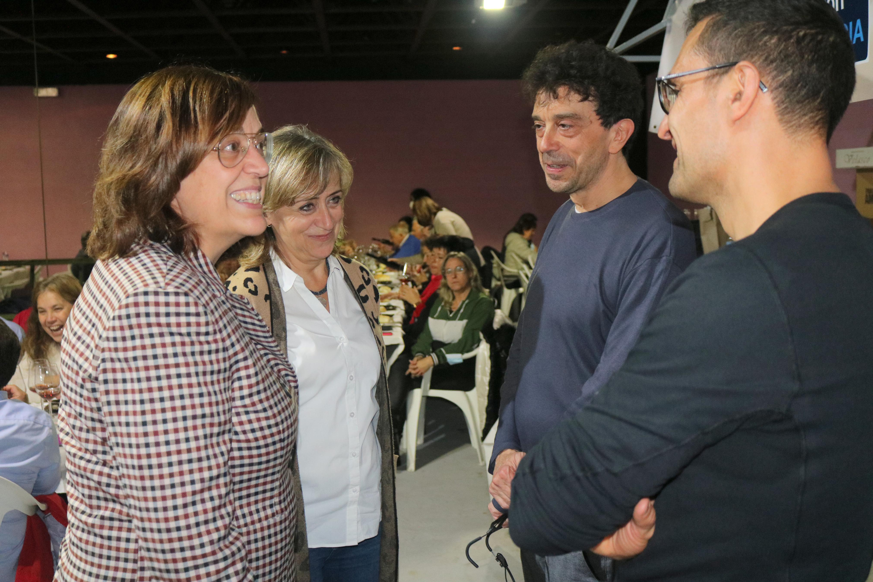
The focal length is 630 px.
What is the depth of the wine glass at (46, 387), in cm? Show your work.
Edge pixels: (29, 371), (52, 416)
Real size ≈ 18.7 cm
Size in the image = √((52 - 29)² + (416 - 371)²) = 51 px
Distance from the camera = focal length · real size / size in the image = 630 · 18.7 / 51 = 231.0 cm
